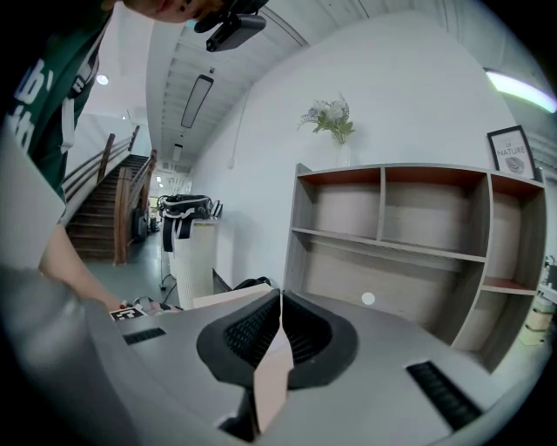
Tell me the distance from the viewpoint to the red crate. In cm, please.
Red crate not visible
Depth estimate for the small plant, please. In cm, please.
39.4 cm
